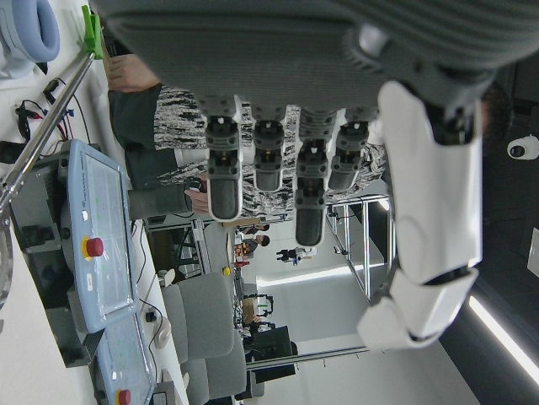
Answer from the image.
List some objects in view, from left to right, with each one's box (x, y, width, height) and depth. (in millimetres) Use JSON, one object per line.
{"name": "light blue headphones", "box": [0, 0, 60, 79], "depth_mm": 492}
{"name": "metal rod", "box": [0, 53, 95, 160], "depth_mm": 542}
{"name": "green plastic clip", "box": [82, 5, 22, 55], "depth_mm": 920}
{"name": "white computer mouse", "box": [153, 316, 19, 33], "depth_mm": 1189}
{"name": "gray office chair", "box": [162, 273, 72, 91], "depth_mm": 2104}

